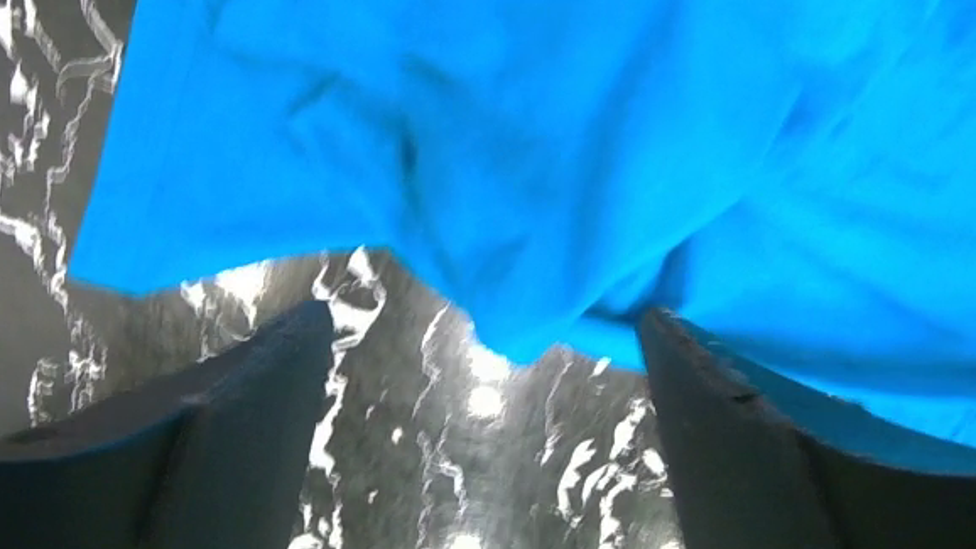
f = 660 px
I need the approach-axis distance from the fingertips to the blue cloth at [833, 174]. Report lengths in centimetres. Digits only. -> 9.2
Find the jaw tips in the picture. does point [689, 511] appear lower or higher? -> lower
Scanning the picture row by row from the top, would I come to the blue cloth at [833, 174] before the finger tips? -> yes
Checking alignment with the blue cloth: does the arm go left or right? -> right
